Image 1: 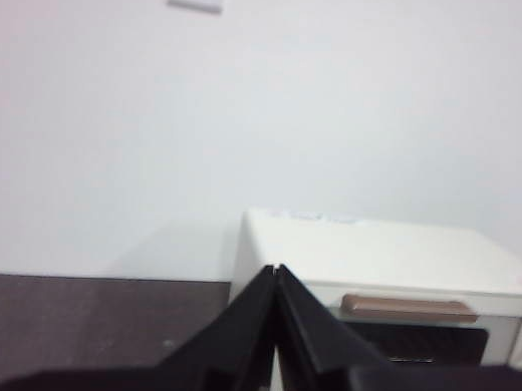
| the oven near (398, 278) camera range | 48.4 cm |
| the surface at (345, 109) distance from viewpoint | 79.0 cm |
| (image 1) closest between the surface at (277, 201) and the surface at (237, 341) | The surface at (237, 341) |
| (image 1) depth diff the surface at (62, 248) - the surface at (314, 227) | 16.3 cm |
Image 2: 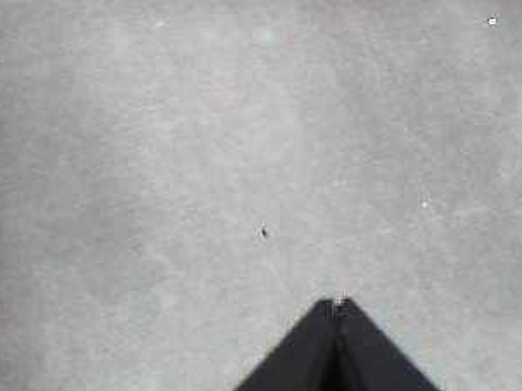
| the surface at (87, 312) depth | 34.0 cm |
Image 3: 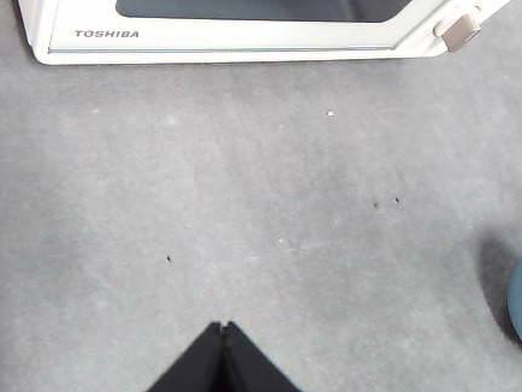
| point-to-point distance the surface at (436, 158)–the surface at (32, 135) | 35.2 cm |
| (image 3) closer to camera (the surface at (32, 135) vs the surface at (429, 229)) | The surface at (32, 135) |
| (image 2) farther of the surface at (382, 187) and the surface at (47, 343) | The surface at (382, 187) |
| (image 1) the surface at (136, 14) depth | 69.3 cm |
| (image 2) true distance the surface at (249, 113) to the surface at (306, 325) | 27.9 cm |
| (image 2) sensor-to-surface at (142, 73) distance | 37.9 cm |
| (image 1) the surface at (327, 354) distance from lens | 8.2 cm |
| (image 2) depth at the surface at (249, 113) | 39.0 cm |
